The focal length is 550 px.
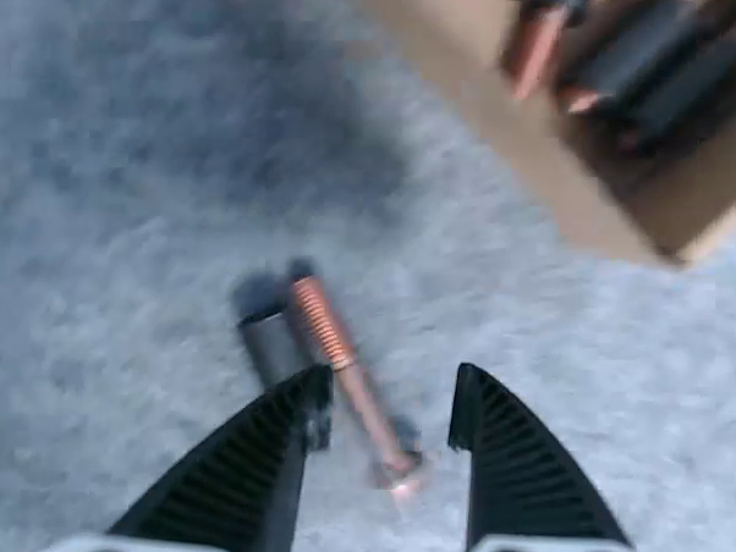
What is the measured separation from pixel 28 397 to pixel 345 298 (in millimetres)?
99

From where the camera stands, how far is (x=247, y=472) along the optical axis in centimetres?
9.2

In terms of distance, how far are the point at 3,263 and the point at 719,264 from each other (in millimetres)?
217

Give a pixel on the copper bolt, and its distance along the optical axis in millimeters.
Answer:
(339, 349), 165 millimeters

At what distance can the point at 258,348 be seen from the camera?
0.156m

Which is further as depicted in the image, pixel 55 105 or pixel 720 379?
pixel 720 379

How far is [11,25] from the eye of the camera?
0.154 meters

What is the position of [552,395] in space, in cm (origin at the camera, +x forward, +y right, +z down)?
(17.5, 5.9, 3.8)

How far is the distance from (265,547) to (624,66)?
0.480ft

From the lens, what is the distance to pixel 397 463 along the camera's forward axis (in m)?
0.175

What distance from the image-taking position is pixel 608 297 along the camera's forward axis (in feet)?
0.565

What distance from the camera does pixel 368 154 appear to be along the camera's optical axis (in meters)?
0.164

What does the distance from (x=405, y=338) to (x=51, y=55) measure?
0.130 meters

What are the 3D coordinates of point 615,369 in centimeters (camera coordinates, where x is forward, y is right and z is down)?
(17.5, 7.9, 3.0)

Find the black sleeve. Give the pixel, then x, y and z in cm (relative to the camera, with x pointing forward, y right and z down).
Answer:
(262,336), at (15.6, -3.0, 1.7)

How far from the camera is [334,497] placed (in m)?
0.177

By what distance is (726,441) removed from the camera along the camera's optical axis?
18.1cm
